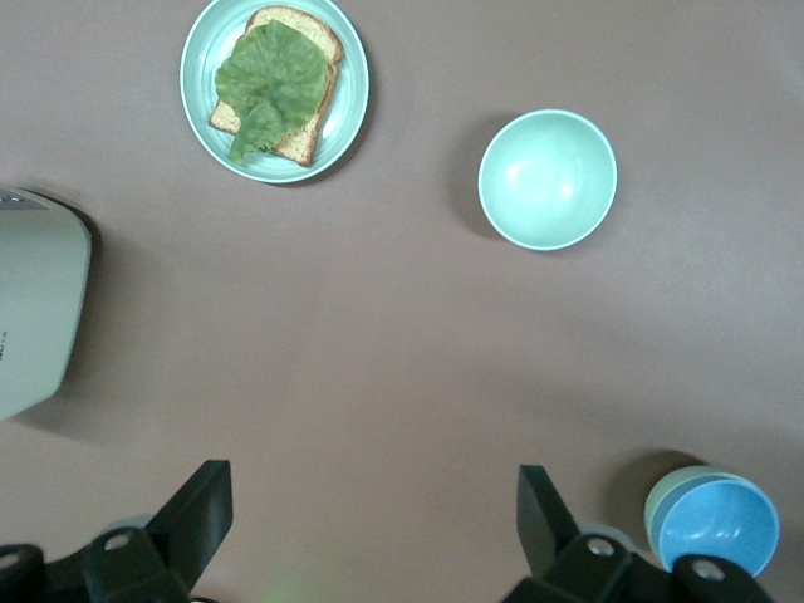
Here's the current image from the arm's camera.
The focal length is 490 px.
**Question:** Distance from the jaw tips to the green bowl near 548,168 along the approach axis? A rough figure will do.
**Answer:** About 37 cm, forward only.

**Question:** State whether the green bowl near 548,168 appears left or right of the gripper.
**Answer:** That's right.

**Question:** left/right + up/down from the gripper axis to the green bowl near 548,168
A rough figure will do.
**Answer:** Move 16 cm to the right and 18 cm up.

